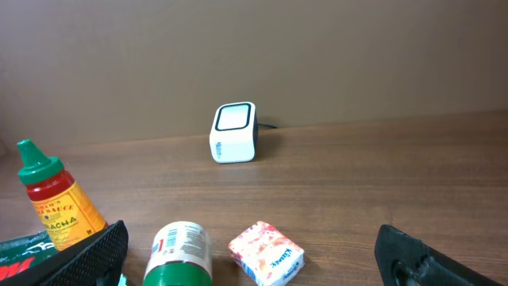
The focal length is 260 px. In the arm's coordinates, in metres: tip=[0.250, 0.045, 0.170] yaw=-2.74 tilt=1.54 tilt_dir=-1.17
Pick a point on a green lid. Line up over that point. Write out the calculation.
Green lid: pixel (43, 167)
Spot straight below the gripper: below the picture
Gap right in the picture ~ -0.238 m
Gap up in the picture ~ 0.167 m
Picture right, in the arm's axes = (cos(yaw), sin(yaw)) = (cos(-2.74), sin(-2.74)) = (-0.920, -0.391)
Picture up, in the arm's axes = (-sin(yaw), cos(yaw)) = (0.391, -0.920)
Move = gap right * picture right + gap up * picture up = -0.238 * (-0.920, -0.391) + 0.167 * (0.391, -0.920) = (0.284, -0.061) m
Goal = tip + move = (0.250, 0.045) + (0.284, -0.061) = (0.534, -0.016) m
Distance to move = sqrt(0.284**2 + (-0.061)**2) = 0.290 m
Lined up before moving (within 0.02 m)? 0.290 >= 0.02, so no
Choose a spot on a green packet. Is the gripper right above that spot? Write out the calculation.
Green packet: pixel (25, 250)
Spot straight below the gripper: below the picture
Gap right in the picture ~ -0.357 m
Gap up in the picture ~ 0.188 m
Picture right, in the arm's axes = (cos(yaw), sin(yaw)) = (cos(-2.74), sin(-2.74)) = (-0.920, -0.391)
Picture up, in the arm's axes = (-sin(yaw), cos(yaw)) = (0.391, -0.920)
Move = gap right * picture right + gap up * picture up = -0.357 * (-0.920, -0.391) + 0.188 * (0.391, -0.920) = (0.402, -0.033) m
Goal = tip + move = (0.250, 0.045) + (0.402, -0.033) = (0.652, 0.012) m
Distance to move = sqrt(0.402**2 + (-0.033)**2) = 0.403 m
Lined up (within 0.02 m)? 0.403 >= 0.02, so no
